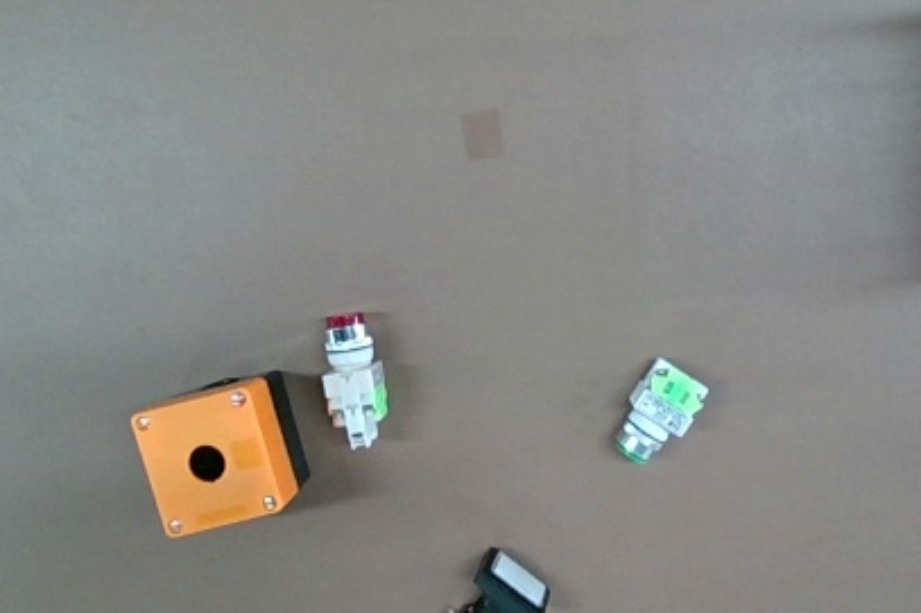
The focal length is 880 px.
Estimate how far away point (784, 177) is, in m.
0.56
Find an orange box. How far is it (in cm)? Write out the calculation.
Pixel: (225, 455)
Edges: (148, 476), (300, 432)
Apparent span = √((300 − 148)² + (476 − 432)²) = 158 px
True span ≈ 9.1 cm
Depth = focal length × true span / apparent span = 880 × 9.1 / 158 = 50.7 cm
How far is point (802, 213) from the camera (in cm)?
56.8
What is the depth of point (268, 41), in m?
0.55
